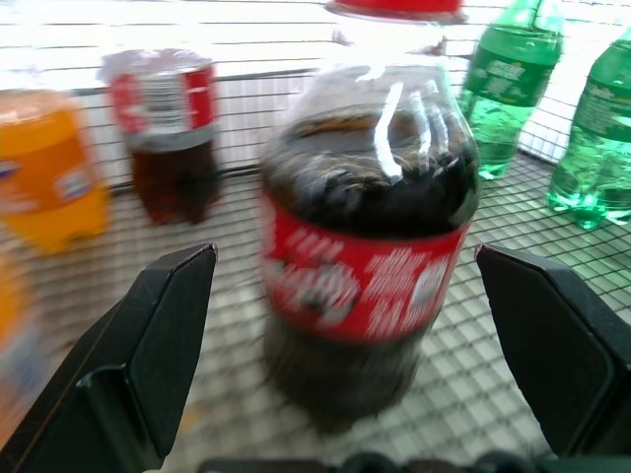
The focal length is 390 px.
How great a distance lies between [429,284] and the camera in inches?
4.96

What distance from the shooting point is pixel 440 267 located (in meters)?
0.123

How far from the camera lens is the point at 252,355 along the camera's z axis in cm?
18.4

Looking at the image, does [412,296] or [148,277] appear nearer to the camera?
[148,277]

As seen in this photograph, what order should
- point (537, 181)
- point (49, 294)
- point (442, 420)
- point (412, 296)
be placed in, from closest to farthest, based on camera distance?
point (412, 296)
point (442, 420)
point (49, 294)
point (537, 181)

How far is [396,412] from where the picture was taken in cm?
16.3

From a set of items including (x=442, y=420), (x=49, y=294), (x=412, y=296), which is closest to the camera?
(x=412, y=296)

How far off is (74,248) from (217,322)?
11.5 centimetres

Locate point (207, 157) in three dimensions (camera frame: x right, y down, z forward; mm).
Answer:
(-73, -54, 261)

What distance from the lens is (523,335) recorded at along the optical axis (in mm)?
83

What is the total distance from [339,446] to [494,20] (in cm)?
33.0

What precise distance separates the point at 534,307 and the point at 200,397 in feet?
0.460

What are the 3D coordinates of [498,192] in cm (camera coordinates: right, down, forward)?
(15.5, -3.8, 33.0)

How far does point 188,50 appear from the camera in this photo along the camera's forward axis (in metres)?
0.247

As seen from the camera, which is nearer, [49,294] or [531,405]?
[531,405]

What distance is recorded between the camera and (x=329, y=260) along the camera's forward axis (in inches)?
4.58

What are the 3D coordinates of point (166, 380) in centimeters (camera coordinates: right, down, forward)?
(-2.7, 2.6, 7.0)

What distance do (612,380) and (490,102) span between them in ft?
1.006

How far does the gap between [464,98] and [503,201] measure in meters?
0.101

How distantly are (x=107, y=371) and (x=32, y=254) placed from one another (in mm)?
229

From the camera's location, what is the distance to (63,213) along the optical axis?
238 millimetres

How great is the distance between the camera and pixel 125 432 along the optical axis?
6.2 cm

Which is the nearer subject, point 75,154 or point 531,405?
point 531,405
